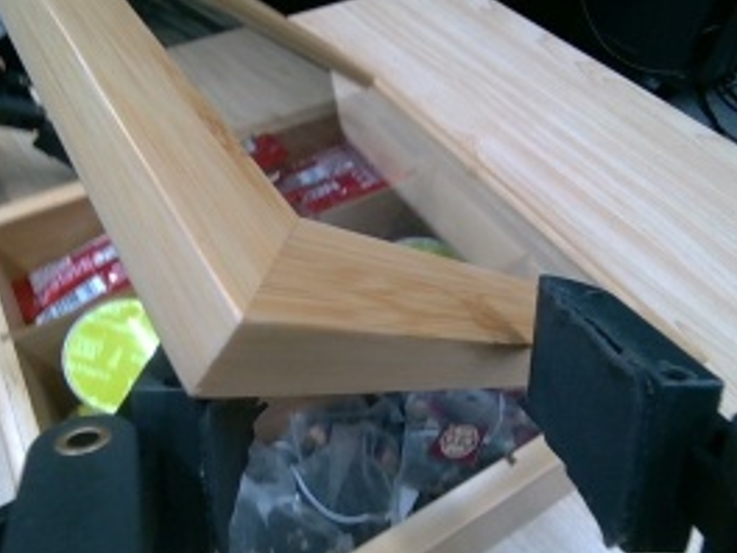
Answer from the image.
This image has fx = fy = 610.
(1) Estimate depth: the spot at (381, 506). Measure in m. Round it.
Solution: around 0.22 m
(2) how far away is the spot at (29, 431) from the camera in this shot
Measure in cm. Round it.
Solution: around 21 cm
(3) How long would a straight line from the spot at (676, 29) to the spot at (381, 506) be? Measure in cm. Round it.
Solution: around 163 cm
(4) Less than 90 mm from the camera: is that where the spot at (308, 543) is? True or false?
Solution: false
